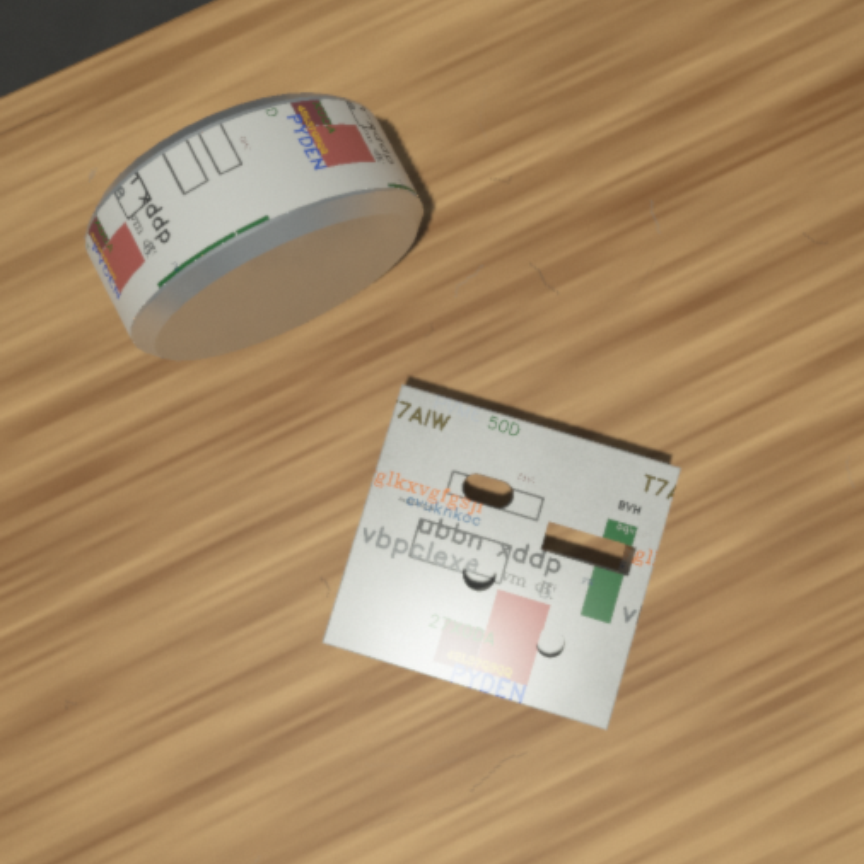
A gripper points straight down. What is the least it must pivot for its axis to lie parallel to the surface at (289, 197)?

73 deg.

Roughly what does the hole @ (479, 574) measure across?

1.0 cm.

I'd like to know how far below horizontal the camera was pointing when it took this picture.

86 deg.

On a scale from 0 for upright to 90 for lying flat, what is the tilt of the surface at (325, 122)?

47 deg.

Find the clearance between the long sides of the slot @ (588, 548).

0.9 cm.

